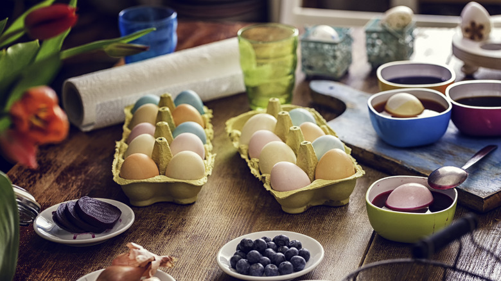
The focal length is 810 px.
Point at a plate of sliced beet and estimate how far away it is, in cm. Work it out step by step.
Location: (83, 221)
Endpoints: (33, 227), (133, 215)
Apparent span = √((133 − 33)² + (227 − 215)²) = 101 px
Actual span ≈ 11.5 cm
Distance from the camera = focal length × actual span / apparent span = 810 × 11.5 / 101 = 92.2 cm
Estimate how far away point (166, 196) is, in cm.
99.9
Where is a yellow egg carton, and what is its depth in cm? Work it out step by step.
Location: (302, 157)
Endpoints: (242, 113), (343, 204)
Apparent span = √((343 − 242)² + (204 − 113)²) = 136 px
Actual span ≈ 16.3 cm
Distance from the camera = focal length × actual span / apparent span = 810 × 16.3 / 136 = 97.1 cm
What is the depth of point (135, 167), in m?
0.97
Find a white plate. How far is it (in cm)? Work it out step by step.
Location: (83, 238)
Endpoints: (35, 231), (133, 221)
Apparent span = √((133 − 35)² + (231 − 221)²) = 99 px
Actual span ≈ 11.3 cm
Distance from the camera = focal length × actual span / apparent span = 810 × 11.3 / 99 = 92.5 cm
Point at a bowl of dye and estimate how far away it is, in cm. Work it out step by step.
Location: (408, 219)
Endpoints: (367, 208), (454, 213)
Apparent span = √((454 − 367)² + (213 − 208)²) = 87 px
Actual span ≈ 9.5 cm
Distance from the camera = focal length × actual span / apparent span = 810 × 9.5 / 87 = 88.4 cm
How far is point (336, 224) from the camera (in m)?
0.94
